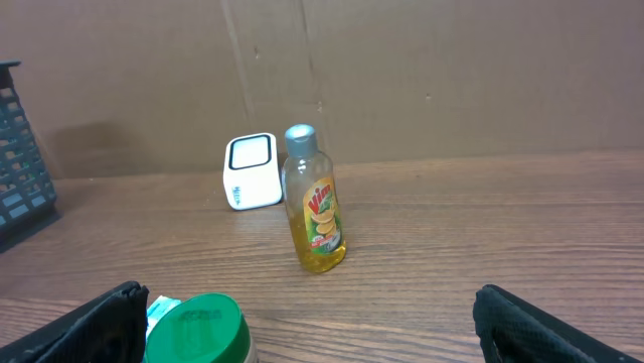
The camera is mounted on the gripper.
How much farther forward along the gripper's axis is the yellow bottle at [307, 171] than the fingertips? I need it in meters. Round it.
0.23 meters.
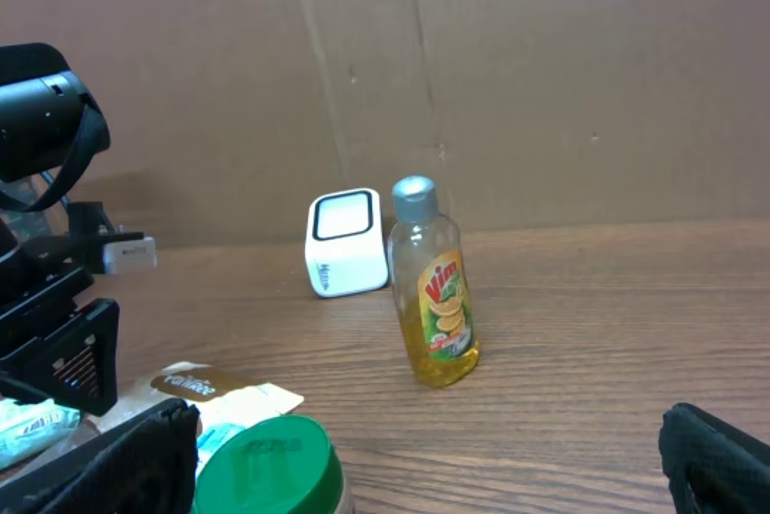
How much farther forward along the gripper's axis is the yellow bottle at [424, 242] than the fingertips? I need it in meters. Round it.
0.23 meters.
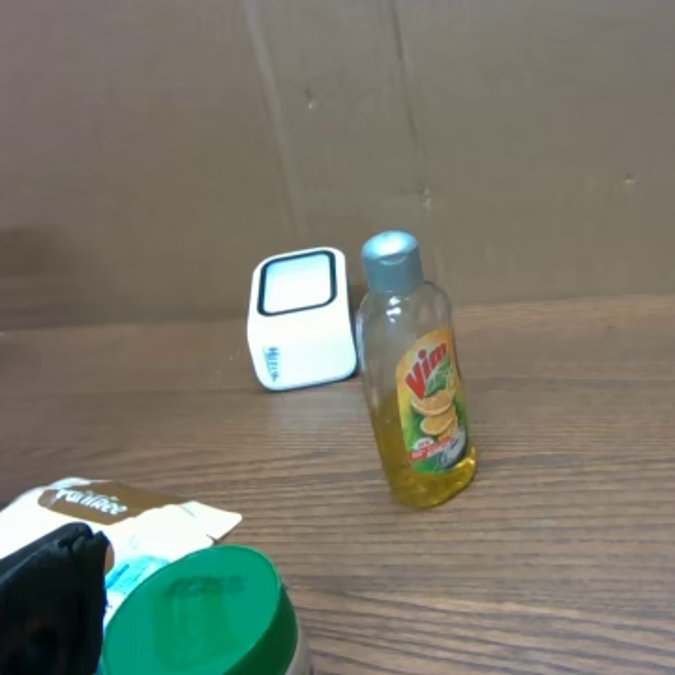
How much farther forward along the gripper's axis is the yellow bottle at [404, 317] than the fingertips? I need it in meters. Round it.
0.23 meters.
